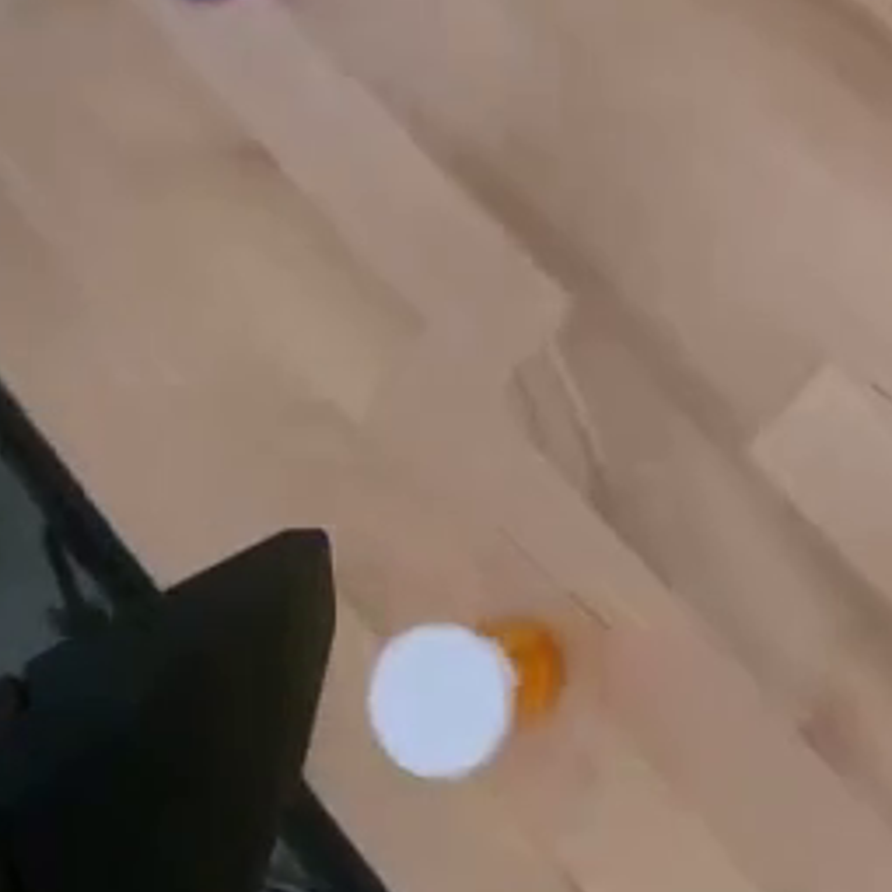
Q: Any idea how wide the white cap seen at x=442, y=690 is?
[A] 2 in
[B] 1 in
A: A
